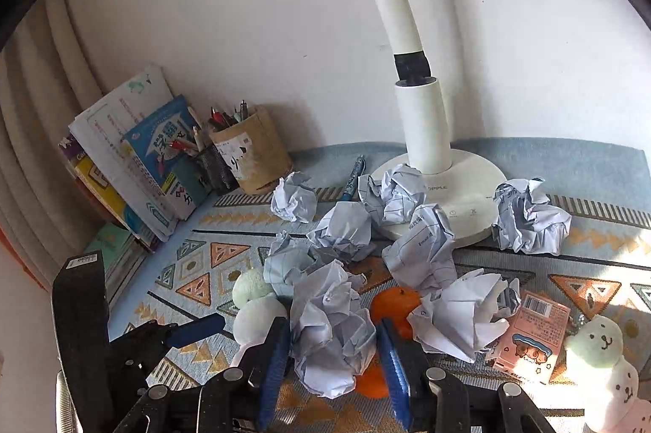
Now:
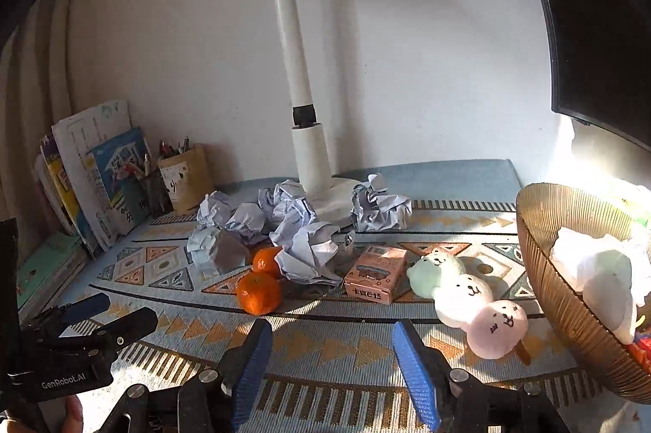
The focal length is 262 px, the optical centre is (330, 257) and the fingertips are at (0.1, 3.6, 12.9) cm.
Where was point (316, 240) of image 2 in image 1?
[484, 313]
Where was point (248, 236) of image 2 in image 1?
[350, 252]
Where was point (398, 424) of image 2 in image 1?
out of view
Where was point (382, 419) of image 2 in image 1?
out of view
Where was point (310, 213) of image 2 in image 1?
[444, 228]
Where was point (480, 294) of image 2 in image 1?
[631, 397]
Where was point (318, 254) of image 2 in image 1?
[481, 332]
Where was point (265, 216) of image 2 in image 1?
[371, 219]
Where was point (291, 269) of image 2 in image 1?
[432, 341]
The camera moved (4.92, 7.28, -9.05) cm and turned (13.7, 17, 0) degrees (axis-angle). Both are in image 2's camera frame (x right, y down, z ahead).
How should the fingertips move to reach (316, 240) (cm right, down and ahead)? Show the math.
Same point in image 1: (484, 313)
Lens distortion: large, but it mostly cancels out here
Corrected for the turn = (484, 313) rotated by (-13.7, -17, 0) degrees = (400, 372)
Disparity in y = 372 − 240 = 132 px
Pixels from centre = 372 − 257 = 115 px
Depth = (focal length × move down − pixels from centre × move ahead) / disparity = (262 × 7.28 − 115 × (-9.05)) / 132 = (1907.36 − (-1040.75)) / 132 = 2948.11 / 132 = 22.3 cm
Right of the camera = (x − centre x) × depth / focal length = (316 − 330) × 22.3 / 262 = -1.2 cm
Down from the camera = (y − centre y) × depth / focal length = (240 − 257) × 22.3 / 262 = -1.4 cm
Offset = (right, down, depth) − fingertips = (-1.2, -1.4, 22.3) − (0.1, 3.6, 12.9) = (-1.3, -5.0, 9.4) cm
Between the fingers? no
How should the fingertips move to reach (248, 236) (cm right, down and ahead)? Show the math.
Same point in image 1: (350, 252)
Lens distortion: small
Corrected for the turn = (350, 252) rotated by (-13.7, -17, 0) degrees = (270, 317)
Disparity in y = 317 − 236 = 81 px
Pixels from centre = 317 − 257 = 60 px
Depth = (focal length × move down − pixels from centre × move ahead) / disparity = (262 × 7.28 − 60 × (-9.05)) / 81 = (1907.36 − (-543)) / 81 = 2450.36 / 81 = 30.3 cm
Right of the camera ≈ -9.8 cm
Down from the camera ≈ -2.6 cm
Offset = (right, down, depth) − fingertips = (-9.8, -2.6, 30.3) − (0.1, 3.6, 12.9) = (-9.9, -6.2, 17.4) cm
Between the fingers? no
